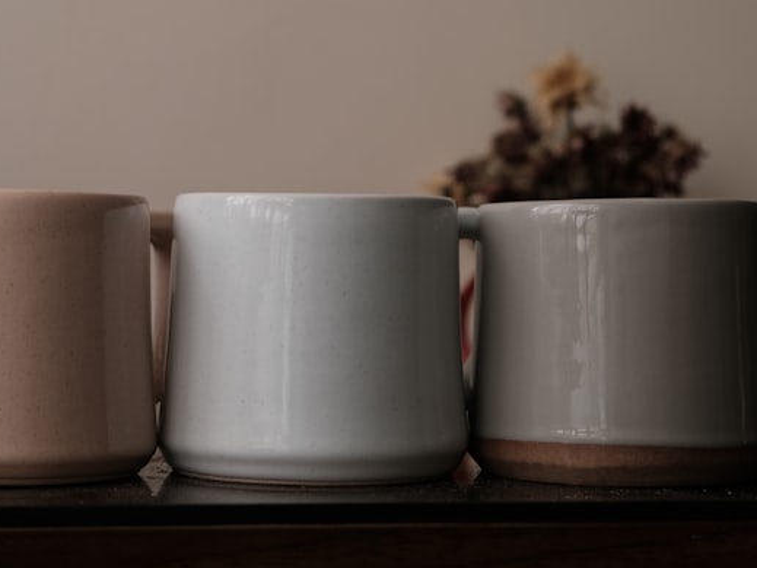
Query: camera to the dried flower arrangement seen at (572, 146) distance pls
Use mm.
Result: approx. 1192 millimetres
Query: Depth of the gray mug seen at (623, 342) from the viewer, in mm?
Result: approx. 674 millimetres
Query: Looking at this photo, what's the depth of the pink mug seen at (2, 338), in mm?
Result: approx. 653 millimetres
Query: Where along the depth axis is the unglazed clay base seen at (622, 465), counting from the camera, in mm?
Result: approx. 671 millimetres
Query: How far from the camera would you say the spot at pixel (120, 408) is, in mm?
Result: approx. 666 millimetres
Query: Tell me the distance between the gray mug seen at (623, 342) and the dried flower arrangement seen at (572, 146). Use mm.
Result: approx. 523 millimetres
